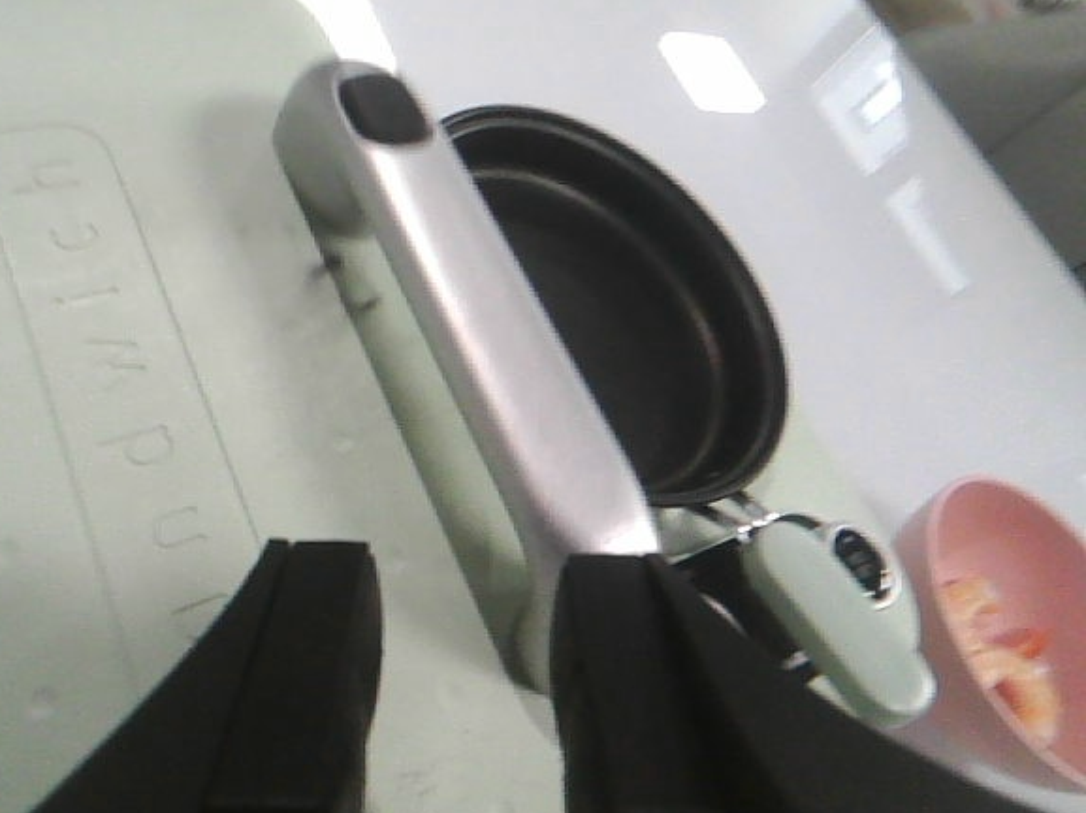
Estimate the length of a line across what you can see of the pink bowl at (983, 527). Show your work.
True size ≈ 12.2 cm
Edges: (990, 480), (990, 761)
Size in pixels = 761 - 480 = 281 px
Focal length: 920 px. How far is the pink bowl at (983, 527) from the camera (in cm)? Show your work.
Distance from the camera = focal length × true size / size in pixels = 920 × 12.2 / 281 = 39.9 cm
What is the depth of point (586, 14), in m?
0.567
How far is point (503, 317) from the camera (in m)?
0.169
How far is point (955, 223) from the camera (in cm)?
68.0
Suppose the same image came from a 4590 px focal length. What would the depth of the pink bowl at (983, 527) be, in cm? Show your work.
Distance from the camera = focal length × true size / size in pixels = 4590 × 12.2 / 281 = 199.3 cm
